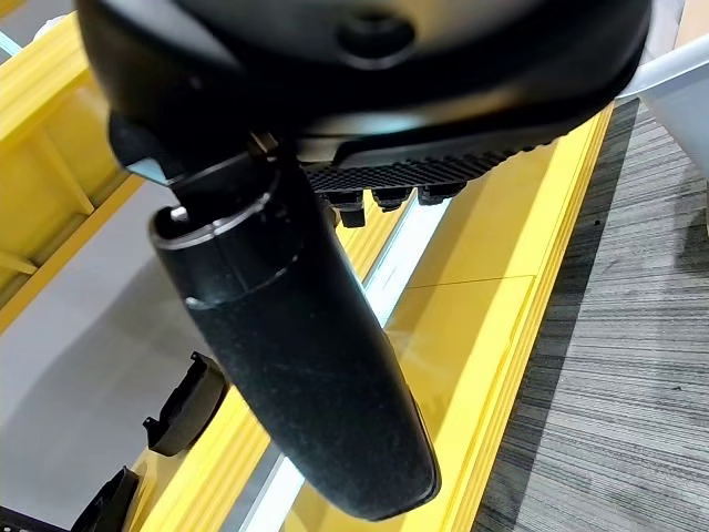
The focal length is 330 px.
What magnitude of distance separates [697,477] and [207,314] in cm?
72.5

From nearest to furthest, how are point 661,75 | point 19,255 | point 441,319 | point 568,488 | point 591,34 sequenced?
point 591,34, point 661,75, point 19,255, point 568,488, point 441,319

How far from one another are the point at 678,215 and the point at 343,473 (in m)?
0.986

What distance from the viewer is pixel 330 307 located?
70 mm

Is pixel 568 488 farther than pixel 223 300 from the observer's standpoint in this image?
Yes

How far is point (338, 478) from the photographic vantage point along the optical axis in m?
0.087

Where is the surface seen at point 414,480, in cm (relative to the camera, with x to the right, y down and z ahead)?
(1.9, 6.0, 9.8)

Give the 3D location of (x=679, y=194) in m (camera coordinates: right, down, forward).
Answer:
(0.751, -0.184, 0.756)

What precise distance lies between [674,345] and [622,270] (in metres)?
0.213

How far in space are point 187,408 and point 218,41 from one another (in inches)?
20.24

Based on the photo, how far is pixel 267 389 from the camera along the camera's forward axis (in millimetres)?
73

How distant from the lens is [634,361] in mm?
626

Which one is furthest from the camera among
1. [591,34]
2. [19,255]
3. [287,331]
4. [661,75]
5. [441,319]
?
[441,319]

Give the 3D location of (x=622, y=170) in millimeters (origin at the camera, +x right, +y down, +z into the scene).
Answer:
(757, -293, 931)

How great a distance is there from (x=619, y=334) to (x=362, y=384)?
0.811 m

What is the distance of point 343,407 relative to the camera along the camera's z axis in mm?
78

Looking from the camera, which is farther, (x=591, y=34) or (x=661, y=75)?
(x=661, y=75)

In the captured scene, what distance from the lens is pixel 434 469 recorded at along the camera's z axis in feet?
0.346

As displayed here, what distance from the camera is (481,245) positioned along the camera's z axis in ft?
2.786

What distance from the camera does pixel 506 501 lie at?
0.645m

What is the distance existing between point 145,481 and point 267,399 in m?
0.624

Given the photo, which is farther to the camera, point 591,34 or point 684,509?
point 684,509

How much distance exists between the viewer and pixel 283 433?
79 millimetres
